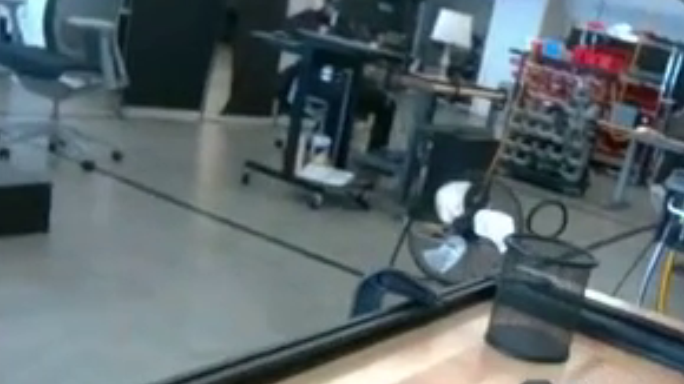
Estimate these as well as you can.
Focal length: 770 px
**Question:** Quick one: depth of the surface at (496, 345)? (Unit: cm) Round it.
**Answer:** about 52 centimetres

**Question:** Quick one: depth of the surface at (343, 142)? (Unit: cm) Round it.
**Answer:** about 428 centimetres

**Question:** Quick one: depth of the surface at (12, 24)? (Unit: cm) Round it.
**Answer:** about 483 centimetres

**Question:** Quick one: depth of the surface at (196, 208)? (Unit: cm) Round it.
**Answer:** about 366 centimetres

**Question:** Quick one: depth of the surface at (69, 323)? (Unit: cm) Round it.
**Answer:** about 244 centimetres

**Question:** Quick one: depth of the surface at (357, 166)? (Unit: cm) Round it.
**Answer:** about 430 centimetres

